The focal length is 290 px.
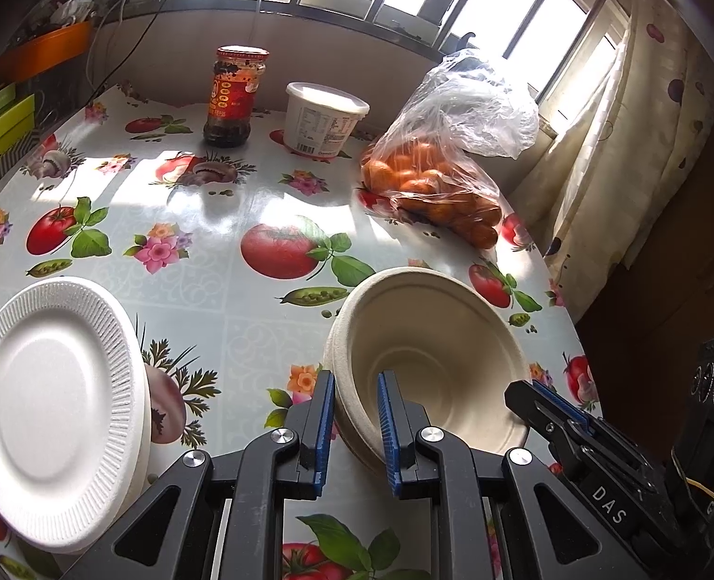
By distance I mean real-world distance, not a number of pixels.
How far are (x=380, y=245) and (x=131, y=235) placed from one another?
0.241 m

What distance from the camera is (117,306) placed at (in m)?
0.130

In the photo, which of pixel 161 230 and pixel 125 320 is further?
pixel 161 230

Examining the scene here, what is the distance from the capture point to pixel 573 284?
17.84 inches

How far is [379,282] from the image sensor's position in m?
0.163

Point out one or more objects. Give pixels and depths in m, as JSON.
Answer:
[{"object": "white tub", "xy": [324, 117], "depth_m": 0.320}, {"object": "bench", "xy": [242, 329], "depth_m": 0.185}, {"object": "red-labelled jar", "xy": [234, 97], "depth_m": 0.271}]

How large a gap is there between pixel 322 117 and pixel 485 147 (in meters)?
0.201

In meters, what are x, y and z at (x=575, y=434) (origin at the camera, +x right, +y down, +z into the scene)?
(0.104, 0.066, 0.096)

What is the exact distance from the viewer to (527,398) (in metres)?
0.136

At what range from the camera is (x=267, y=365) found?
0.176 m

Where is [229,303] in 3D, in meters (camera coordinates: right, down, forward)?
(-0.091, 0.009, 0.192)

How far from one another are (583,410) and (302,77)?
26.94 inches

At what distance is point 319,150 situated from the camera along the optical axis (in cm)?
36.4

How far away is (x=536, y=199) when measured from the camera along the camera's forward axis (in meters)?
0.582

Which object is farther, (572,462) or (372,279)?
(372,279)

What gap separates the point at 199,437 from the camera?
13.1 centimetres

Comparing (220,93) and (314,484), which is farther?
(220,93)

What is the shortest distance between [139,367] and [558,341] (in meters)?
0.433
